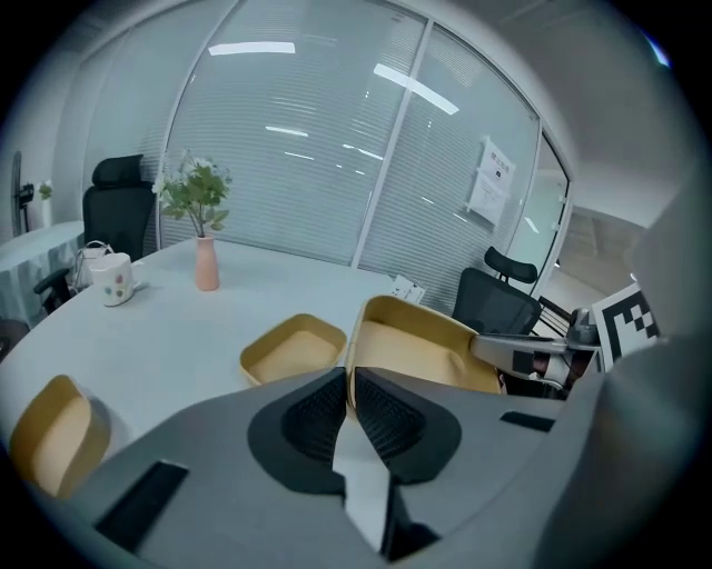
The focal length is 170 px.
**I'm wondering how far the spot at 495,273 is from the spot at 371,430. Answer in cm.**
Approx. 143.7 cm.

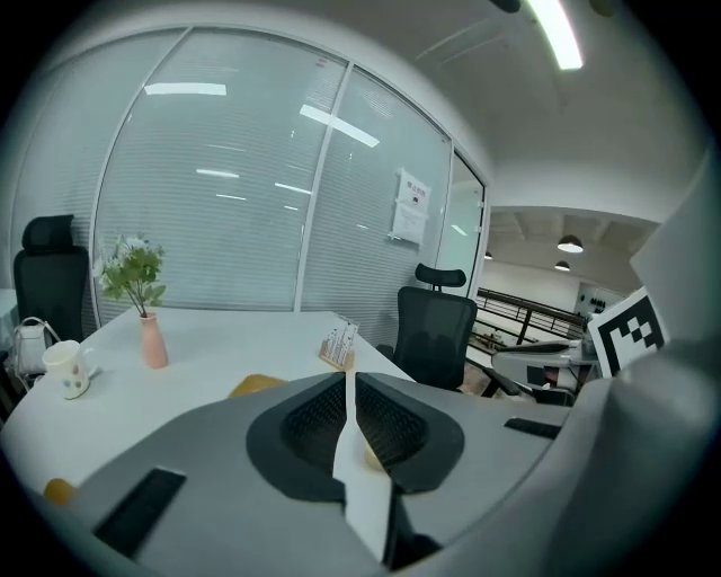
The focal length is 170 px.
**I'm wondering how far the spot at 460,142 is from the spot at 472,369. Answer in cm.**
Approx. 282.2 cm.

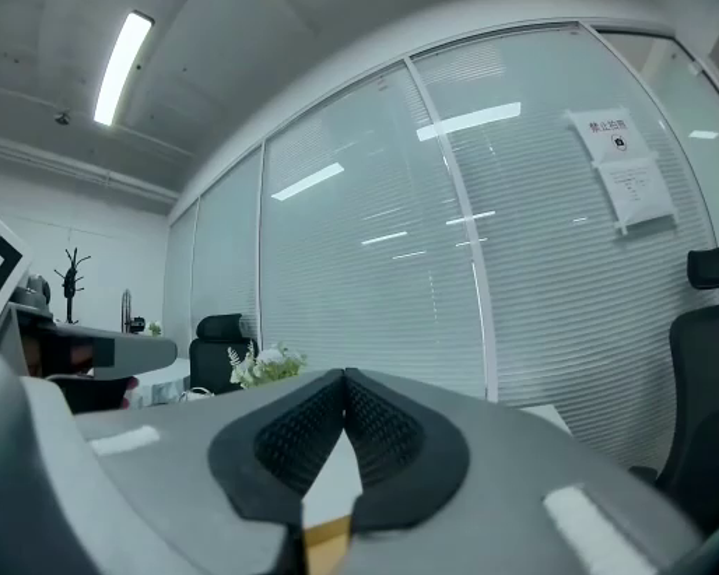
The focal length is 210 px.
**I'm wondering how far the spot at 480,162 is from the spot at 302,86. Answer in cm.**
Approx. 141.0 cm.

